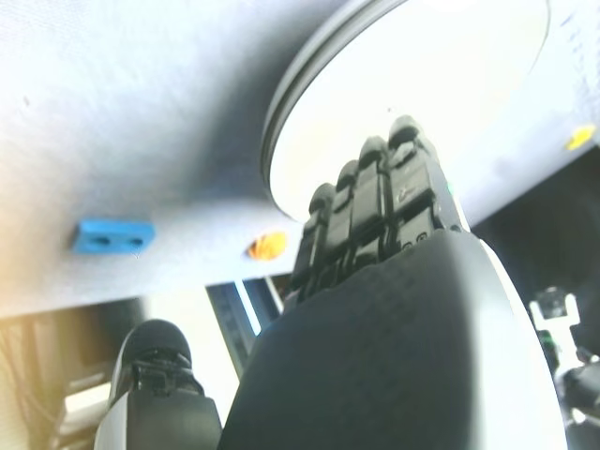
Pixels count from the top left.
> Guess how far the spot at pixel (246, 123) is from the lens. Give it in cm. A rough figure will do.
18 cm
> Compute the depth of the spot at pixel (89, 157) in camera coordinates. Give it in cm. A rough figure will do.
15 cm
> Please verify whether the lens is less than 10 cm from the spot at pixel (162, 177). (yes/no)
no
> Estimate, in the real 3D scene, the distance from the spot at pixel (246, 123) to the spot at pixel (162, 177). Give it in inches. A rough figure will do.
2 in
